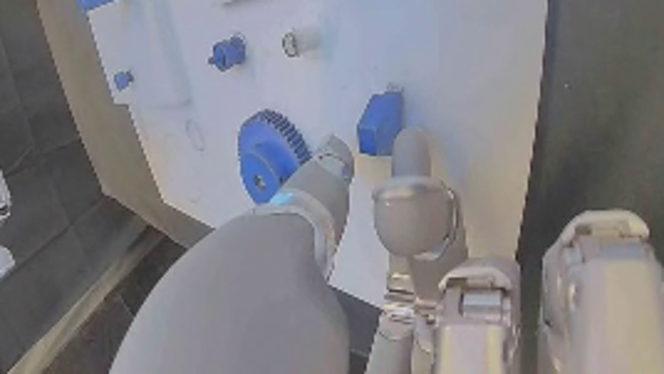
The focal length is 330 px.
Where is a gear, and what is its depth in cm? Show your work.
Pixel: (266, 152)
Endpoints: (242, 177), (291, 124)
Apparent size = √((291 - 242)² + (177 - 124)²) = 72 px
Physical size ≈ 4.4 cm
Depth = focal length · physical size / apparent size = 330 · 4.4 / 72 = 20.2 cm
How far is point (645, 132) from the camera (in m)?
0.091
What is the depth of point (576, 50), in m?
0.095
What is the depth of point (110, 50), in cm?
25.7
